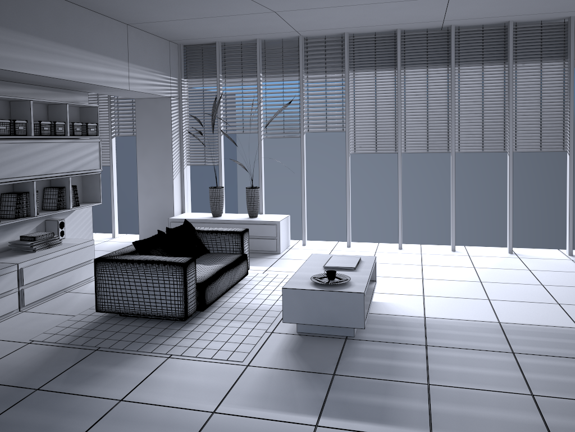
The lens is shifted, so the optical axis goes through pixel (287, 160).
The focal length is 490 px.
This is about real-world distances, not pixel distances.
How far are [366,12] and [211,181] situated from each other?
13.6 meters

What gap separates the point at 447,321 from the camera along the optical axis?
13.8 ft

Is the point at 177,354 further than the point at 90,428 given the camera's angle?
Yes

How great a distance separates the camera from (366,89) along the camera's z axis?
7092 mm

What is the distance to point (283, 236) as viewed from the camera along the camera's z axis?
695 centimetres

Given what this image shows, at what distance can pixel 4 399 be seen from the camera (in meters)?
3.04

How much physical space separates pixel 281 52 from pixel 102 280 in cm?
430

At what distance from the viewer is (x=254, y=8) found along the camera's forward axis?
5646mm

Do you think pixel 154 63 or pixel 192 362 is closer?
pixel 192 362

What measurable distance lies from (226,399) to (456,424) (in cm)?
133

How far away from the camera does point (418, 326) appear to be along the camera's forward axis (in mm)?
4093

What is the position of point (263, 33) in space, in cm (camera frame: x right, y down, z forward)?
(-34, -179, 697)

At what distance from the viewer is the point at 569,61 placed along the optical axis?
6311mm

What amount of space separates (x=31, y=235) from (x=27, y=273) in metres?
0.56

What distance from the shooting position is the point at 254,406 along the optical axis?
2.91 metres

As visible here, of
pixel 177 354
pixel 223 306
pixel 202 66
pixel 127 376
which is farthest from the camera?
pixel 202 66

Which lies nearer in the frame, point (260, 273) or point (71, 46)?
point (71, 46)

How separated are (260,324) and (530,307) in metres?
2.45

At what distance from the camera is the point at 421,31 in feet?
22.5

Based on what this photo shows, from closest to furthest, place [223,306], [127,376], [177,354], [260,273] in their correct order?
[127,376] → [177,354] → [223,306] → [260,273]

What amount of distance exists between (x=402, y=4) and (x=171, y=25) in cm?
290

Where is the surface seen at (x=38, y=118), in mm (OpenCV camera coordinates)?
(-2820, -480, 5605)

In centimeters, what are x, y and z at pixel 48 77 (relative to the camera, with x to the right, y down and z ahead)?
(-239, -83, 494)
